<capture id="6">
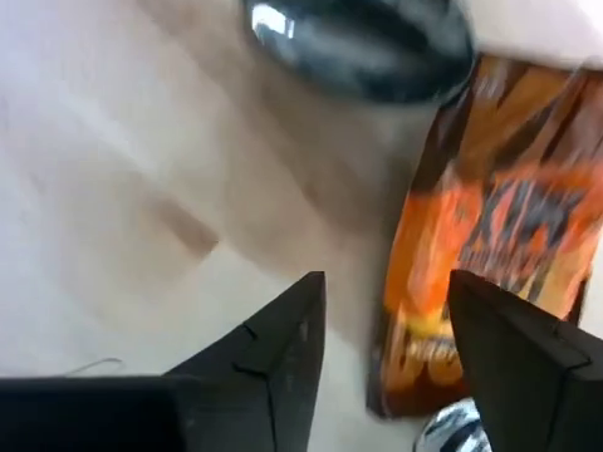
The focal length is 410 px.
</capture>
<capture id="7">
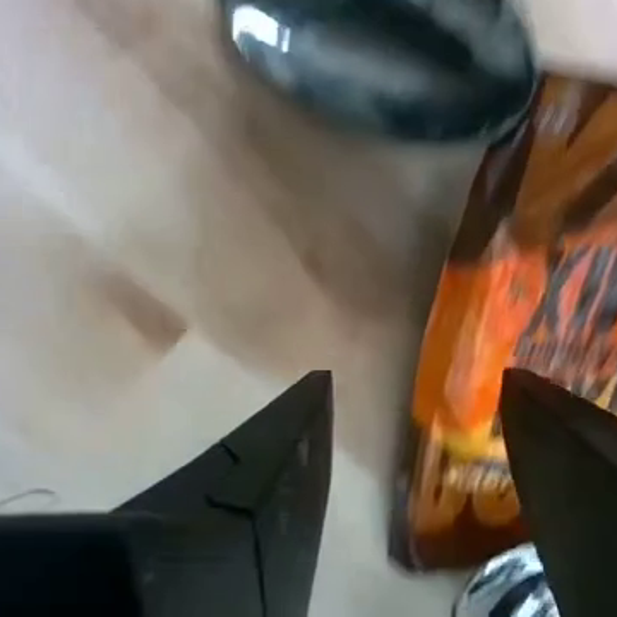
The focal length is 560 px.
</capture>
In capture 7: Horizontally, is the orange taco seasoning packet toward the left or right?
Right.
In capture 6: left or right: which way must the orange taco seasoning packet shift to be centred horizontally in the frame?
Left.
